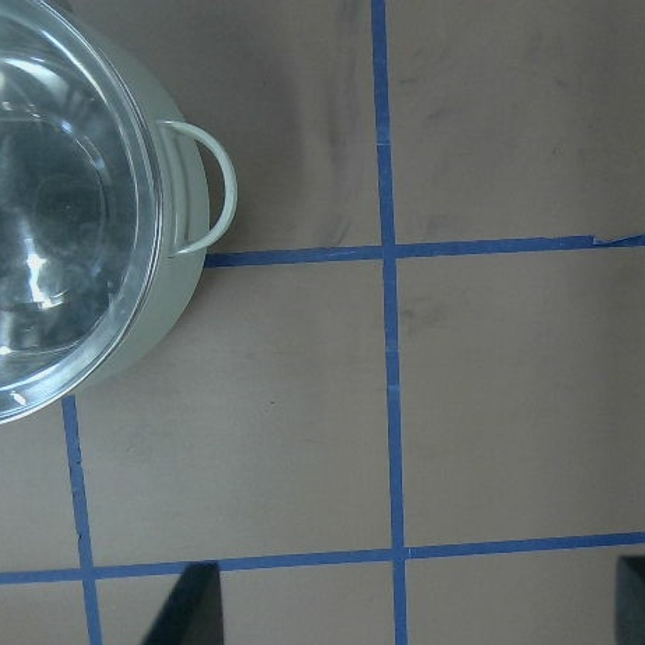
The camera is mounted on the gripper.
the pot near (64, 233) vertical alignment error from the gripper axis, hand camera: 100mm up
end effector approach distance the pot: 274mm
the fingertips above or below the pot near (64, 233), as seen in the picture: below
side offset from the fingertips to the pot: 210mm left
